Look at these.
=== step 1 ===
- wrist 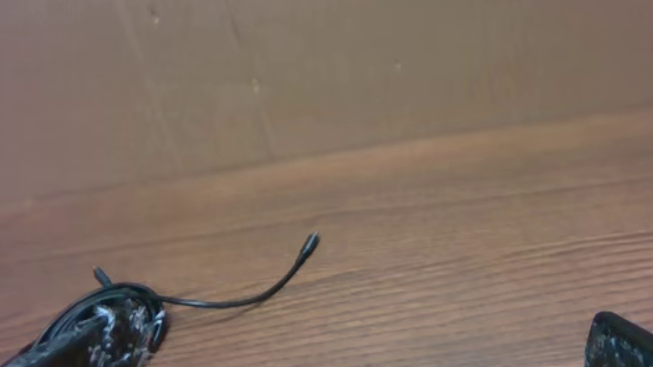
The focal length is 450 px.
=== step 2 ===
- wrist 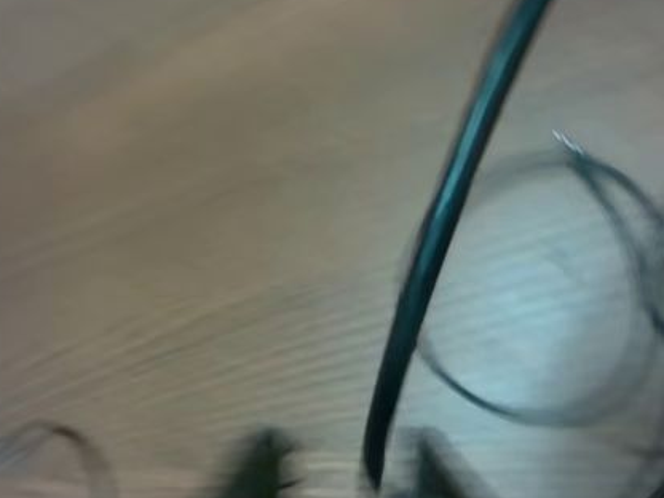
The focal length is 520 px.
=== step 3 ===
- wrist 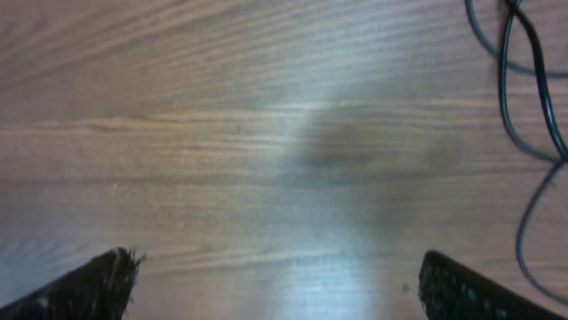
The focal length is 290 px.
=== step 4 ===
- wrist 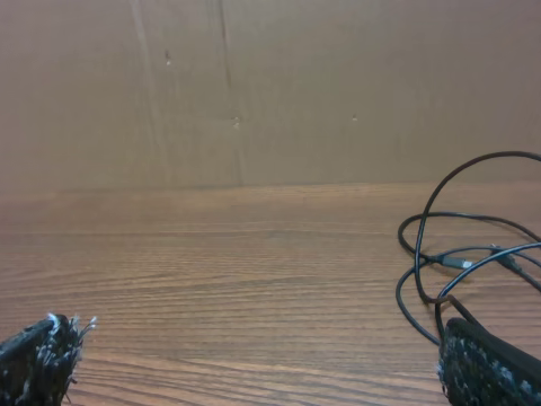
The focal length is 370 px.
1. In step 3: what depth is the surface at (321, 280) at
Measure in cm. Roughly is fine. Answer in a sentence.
Relative to the camera, the surface at (321, 280) sits at a depth of 33 cm.
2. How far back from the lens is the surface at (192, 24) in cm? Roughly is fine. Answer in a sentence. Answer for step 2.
The surface at (192, 24) has a depth from the camera of 47 cm.
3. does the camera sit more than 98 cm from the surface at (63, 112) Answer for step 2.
No
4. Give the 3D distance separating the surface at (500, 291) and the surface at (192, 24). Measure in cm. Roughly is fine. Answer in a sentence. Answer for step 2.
In the real scene, the surface at (500, 291) and the surface at (192, 24) are separated by 36 cm, point to point.
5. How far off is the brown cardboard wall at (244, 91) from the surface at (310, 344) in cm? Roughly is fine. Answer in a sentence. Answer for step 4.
A string stretched from the surface at (310, 344) to the brown cardboard wall at (244, 91) would measure 41 cm.
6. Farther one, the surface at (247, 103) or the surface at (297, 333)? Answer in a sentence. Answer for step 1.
Between the surface at (247, 103) and the surface at (297, 333), the greater distance from the camera belongs to the surface at (247, 103).
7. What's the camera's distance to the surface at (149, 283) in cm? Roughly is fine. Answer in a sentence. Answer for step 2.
The surface at (149, 283) sits 46 cm from the camera.
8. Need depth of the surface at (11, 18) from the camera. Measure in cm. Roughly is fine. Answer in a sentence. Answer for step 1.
The scene depth at the surface at (11, 18) is 60 cm.
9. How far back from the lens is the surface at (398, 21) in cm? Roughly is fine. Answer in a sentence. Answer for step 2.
The depth of the surface at (398, 21) is 39 cm.
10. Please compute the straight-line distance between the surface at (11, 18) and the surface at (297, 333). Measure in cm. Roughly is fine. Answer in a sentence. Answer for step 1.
The vector from the surface at (11, 18) to the surface at (297, 333) has a length of 55 cm.
